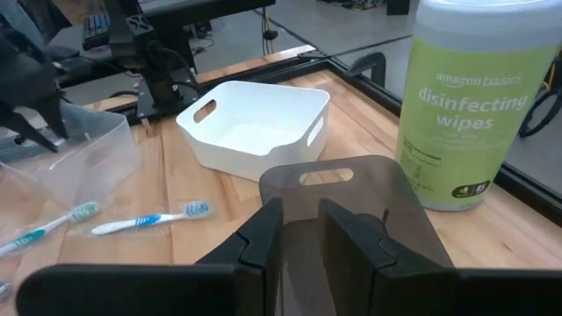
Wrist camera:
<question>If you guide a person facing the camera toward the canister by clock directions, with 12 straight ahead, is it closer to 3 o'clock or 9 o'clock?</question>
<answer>9 o'clock.</answer>
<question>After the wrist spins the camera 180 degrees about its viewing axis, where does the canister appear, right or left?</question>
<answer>Left.</answer>
